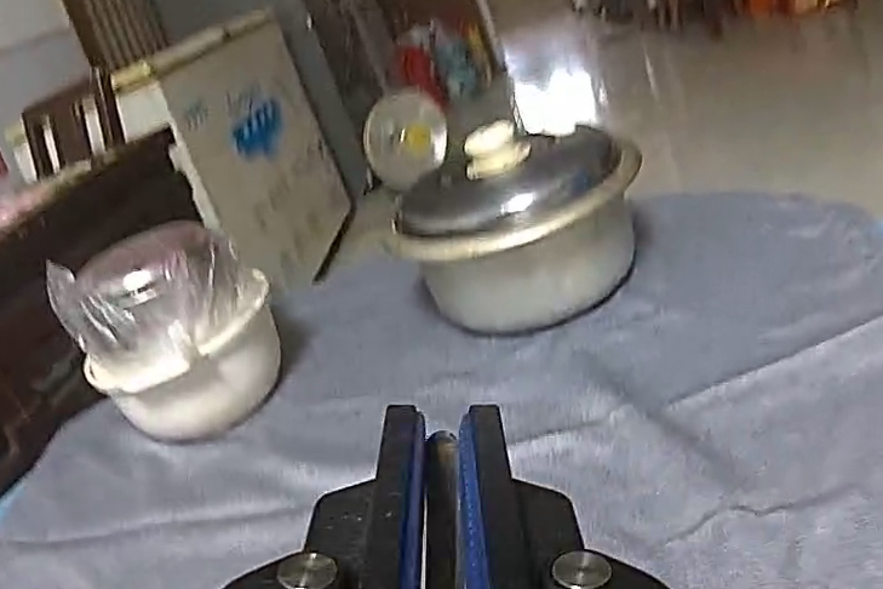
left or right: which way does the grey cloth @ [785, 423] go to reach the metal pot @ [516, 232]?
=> left
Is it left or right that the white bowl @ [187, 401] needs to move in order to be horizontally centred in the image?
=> right
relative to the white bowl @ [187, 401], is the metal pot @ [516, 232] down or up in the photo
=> up
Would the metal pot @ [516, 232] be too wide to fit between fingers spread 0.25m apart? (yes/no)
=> no
